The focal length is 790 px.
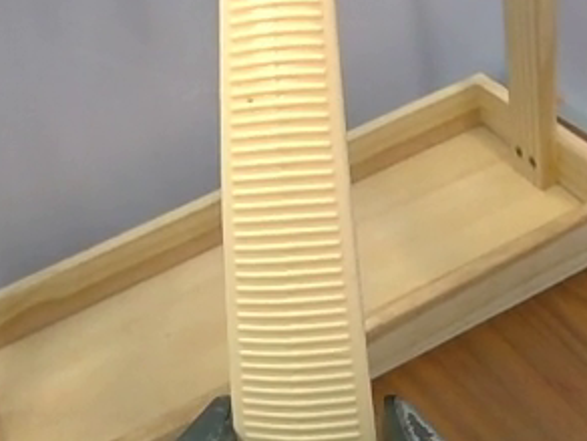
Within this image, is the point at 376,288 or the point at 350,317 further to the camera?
the point at 376,288

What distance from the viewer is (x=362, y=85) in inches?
32.38

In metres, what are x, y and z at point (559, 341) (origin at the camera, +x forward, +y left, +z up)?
(0.577, -0.199, -0.090)

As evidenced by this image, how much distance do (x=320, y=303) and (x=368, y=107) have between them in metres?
0.723

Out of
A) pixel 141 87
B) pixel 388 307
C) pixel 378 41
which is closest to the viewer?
pixel 388 307

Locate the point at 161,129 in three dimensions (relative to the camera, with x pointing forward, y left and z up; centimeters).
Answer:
(74.8, 12.0, 8.1)

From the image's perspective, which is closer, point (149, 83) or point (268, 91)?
point (268, 91)

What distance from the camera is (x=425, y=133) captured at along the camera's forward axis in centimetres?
77.8

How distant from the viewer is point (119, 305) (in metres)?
0.714

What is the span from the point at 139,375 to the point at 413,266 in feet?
0.801

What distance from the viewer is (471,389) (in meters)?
0.563

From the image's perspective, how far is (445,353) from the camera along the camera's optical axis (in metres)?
0.595

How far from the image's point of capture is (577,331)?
58.0 cm

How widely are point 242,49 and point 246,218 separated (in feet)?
0.097

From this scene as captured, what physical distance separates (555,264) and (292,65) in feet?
1.697

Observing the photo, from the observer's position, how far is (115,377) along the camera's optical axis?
0.646 meters

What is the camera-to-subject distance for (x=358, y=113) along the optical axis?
2.744 feet

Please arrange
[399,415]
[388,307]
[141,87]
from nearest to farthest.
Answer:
[399,415] → [388,307] → [141,87]

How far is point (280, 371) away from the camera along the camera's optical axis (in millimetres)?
128

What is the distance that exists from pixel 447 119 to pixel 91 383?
1.354 feet

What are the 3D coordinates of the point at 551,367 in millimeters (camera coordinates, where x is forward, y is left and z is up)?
(561, -188, -106)

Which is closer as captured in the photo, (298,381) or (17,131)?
(298,381)
